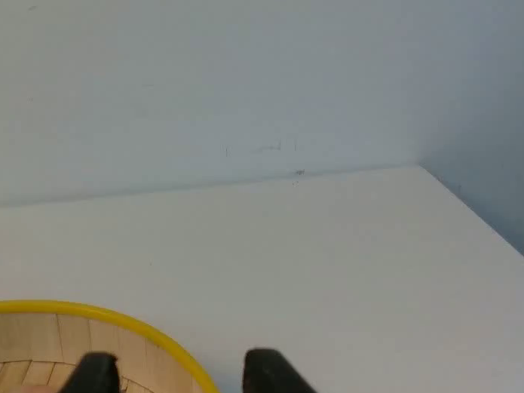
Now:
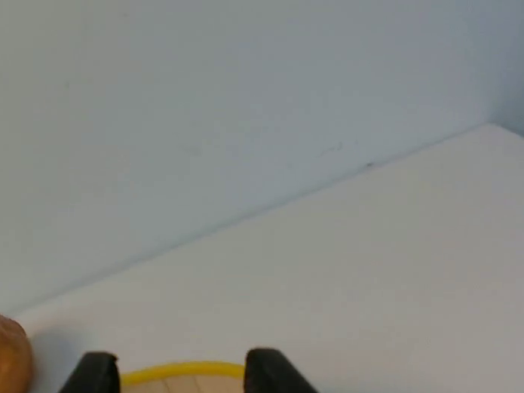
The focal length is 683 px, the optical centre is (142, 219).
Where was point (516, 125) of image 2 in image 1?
[439, 175]
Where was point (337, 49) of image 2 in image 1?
[305, 50]
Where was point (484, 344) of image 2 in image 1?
[362, 361]
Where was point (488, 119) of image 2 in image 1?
[417, 162]
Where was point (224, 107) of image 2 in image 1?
[182, 72]
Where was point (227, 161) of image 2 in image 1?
[169, 127]
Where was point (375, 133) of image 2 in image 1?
[313, 143]
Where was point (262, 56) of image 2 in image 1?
[234, 34]
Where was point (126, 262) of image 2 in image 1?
[39, 197]
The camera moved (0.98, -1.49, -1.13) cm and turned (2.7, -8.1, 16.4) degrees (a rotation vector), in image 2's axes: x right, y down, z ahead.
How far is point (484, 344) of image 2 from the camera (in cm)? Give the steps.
In image 1: (362, 361)
Lens distortion: small
With the camera's turn undone = (362, 361) rotated by (-2.7, 8.1, -16.4) degrees = (515, 317)
Shift in x = 515 − 484 = 31 px
Pixels from centre = 515 − 142 = 373 px
Depth = (focal length × move right − pixels from centre × move ahead) / shift = (683 × 0.98 − 373 × (-1.13)) / 31 = (669.34 − (-421.49)) / 31 = 1090.83 / 31 = 35.2 cm
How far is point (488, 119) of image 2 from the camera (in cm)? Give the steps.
In image 1: (417, 162)
Lens distortion: small
With the camera's turn undone = (417, 162) rotated by (-2.7, 8.1, -16.4) degrees = (508, 97)
Shift in y = 97 − 119 = -22 px
Pixels from centre = 97 − 219 = -122 px
Depth = (focal length × move down − pixels from centre × move ahead) / shift = (683 × (-1.49) − (-122) × (-1.13)) / (-22) = (-1017.67 − 137.86) / (-22) = -1155.53 / (-22) = 52.5 cm
